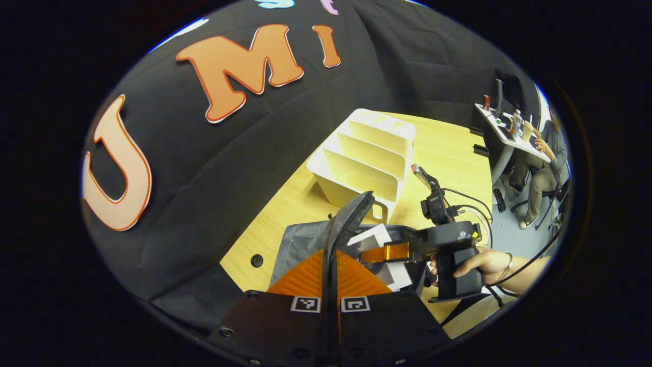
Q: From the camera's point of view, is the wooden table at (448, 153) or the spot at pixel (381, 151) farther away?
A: the wooden table at (448, 153)
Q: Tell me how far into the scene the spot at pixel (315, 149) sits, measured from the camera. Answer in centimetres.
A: 74.6 centimeters
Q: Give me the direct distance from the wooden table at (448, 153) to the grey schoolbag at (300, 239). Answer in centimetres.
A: 68.5 centimeters
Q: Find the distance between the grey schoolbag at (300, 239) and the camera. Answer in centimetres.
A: 46.1 centimeters
